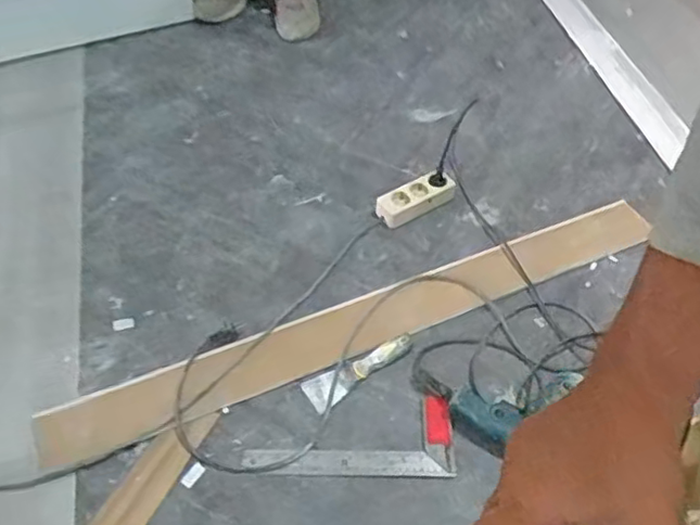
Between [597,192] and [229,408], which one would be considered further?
[597,192]

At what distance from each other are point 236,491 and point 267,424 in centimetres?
10.9

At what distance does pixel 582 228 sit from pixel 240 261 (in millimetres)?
642

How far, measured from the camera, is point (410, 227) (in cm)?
124.2

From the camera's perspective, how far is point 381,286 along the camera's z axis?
1151mm

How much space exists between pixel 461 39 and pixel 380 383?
1.149m

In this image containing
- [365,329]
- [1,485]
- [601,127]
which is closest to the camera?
[1,485]

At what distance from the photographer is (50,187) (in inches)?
50.29

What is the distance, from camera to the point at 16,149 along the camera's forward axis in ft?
4.872

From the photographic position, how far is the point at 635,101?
1.606 meters

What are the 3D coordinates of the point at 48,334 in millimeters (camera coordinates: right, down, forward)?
(-502, 120, 1094)

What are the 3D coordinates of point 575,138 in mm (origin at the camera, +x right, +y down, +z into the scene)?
(501, -276, 1460)

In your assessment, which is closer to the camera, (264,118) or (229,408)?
(229,408)

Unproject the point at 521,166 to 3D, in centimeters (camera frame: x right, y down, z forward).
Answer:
(36.2, -20.3, 138.8)

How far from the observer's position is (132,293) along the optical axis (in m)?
1.146

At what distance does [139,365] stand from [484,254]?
0.623m

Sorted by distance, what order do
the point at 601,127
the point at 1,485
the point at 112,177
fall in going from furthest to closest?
the point at 601,127 > the point at 112,177 > the point at 1,485

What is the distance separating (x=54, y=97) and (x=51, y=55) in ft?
0.373

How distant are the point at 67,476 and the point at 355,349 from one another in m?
0.455

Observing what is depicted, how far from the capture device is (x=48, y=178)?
1.324m

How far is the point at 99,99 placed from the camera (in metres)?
1.493

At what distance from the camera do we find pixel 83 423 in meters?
0.969

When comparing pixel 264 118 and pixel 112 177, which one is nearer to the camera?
pixel 112 177
